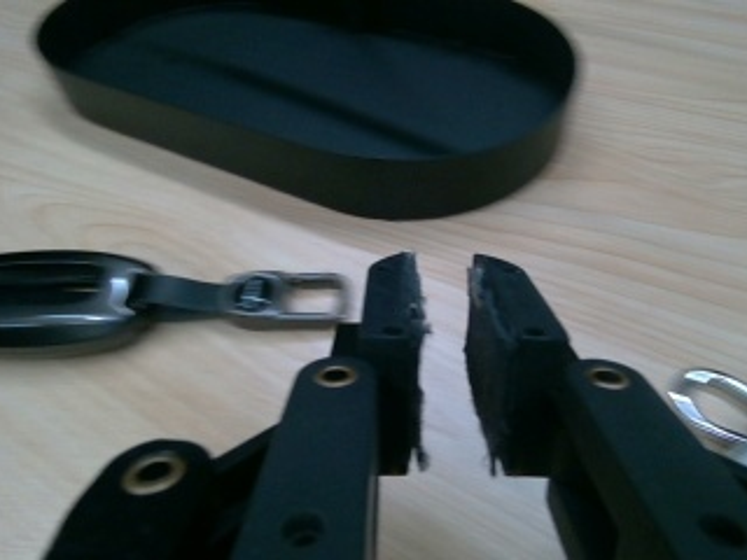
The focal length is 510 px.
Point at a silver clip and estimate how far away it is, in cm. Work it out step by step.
Position in the image: (262, 292)
Edge pixels: (225, 299), (346, 299)
Apparent size = 346 - 225 = 121 px
Actual size ≈ 4.1 cm
Distance from the camera = focal length * actual size / apparent size = 510 * 4.1 / 121 = 17.3 cm
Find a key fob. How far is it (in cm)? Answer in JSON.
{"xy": [38, 299], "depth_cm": 16.8}
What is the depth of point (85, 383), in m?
0.16
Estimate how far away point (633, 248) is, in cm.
19.0
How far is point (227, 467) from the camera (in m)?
0.06
